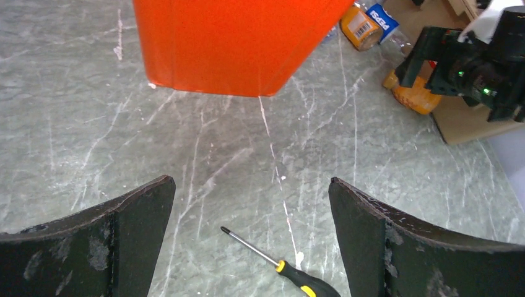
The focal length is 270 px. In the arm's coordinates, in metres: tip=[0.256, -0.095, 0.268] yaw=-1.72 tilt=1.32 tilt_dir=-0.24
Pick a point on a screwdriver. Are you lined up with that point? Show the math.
Screwdriver: at (299, 278)
Going straight down, the gripper lands at: (195, 233)
Offset right in the picture ≈ 0.149 m
Offset up in the picture ≈ -0.056 m
Picture right, in the arm's axes = (cos(yaw), sin(yaw)) = (cos(-1.72), sin(-1.72)) = (-0.149, -0.989)
Picture up, in the arm's axes = (-sin(yaw), cos(yaw)) = (0.989, -0.149)
Move = offset right * picture right + offset up * picture up = 0.149 * (-0.149, -0.989) + (-0.056) * (0.989, -0.149) = (-0.078, -0.139) m
New position = tip + move = (0.256, -0.095) + (-0.078, -0.139) = (0.178, -0.234) m
Distance to move = sqrt((-0.078)^2 + (-0.139)^2) = 0.159 m
Lined up (within 0.02 m)? 0.159 >= 0.02, so no
